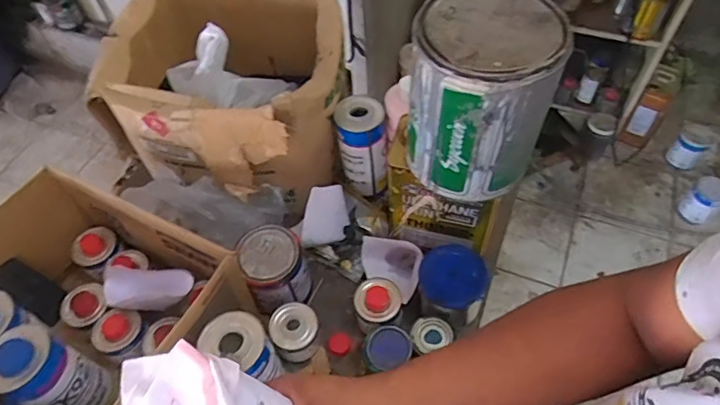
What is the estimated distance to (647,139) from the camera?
1.925 metres

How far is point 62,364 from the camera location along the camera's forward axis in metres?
0.637

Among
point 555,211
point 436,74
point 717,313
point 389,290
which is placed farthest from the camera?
point 555,211

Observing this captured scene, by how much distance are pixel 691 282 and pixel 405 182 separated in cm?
43.4

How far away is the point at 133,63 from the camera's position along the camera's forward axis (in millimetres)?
863

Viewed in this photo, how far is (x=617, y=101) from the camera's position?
1.845m

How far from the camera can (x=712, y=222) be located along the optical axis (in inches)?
68.24

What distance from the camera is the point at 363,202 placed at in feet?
3.030

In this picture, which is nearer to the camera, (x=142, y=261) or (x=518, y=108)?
(x=518, y=108)

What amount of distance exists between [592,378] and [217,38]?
2.235 ft

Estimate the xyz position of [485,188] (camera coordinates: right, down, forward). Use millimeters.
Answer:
(157, -18, 635)

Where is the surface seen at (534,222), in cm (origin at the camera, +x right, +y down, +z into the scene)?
(60.2, 6.8, 174.8)

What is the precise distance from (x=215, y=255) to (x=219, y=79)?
293mm

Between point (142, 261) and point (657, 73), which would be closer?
point (142, 261)

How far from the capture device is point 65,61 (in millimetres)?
2298

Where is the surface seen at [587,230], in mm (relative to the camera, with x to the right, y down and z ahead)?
(781, 95, 1734)

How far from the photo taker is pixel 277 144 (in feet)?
2.409

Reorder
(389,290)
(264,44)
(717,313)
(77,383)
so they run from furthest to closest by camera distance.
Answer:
(264,44) → (389,290) → (77,383) → (717,313)

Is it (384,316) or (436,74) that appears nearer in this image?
(436,74)

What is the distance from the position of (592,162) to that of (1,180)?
223.8 centimetres

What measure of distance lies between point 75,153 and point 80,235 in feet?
4.196

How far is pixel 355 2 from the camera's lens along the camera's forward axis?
133.9cm

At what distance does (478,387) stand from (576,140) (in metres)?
1.748
